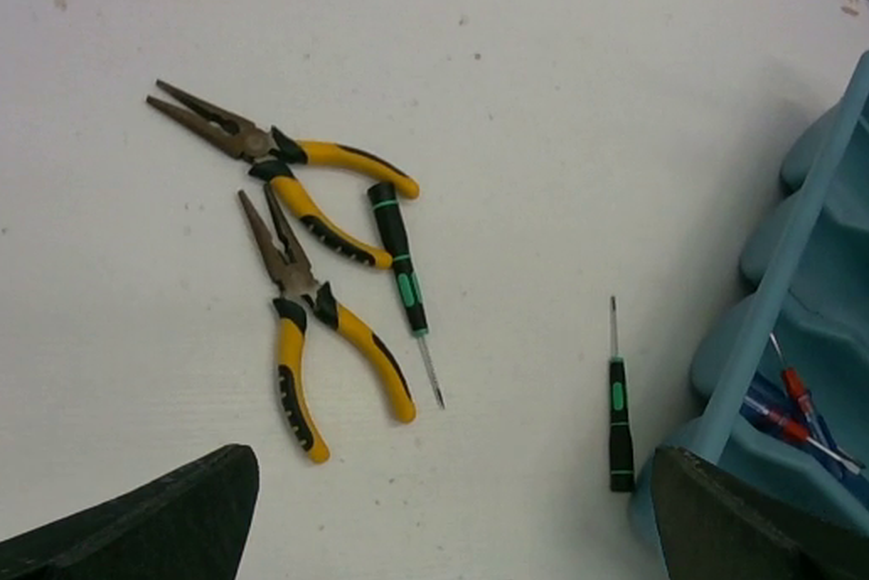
If the arm picks up the screwdriver near (381, 193) and sets it down on the yellow-handled pliers near (234, 134), is its sideways motion in the image rightward? no
Which way in the image should the yellow-handled pliers near (234, 134) be dragged so it ends up nearer the screwdriver near (381, 193), left or right? right
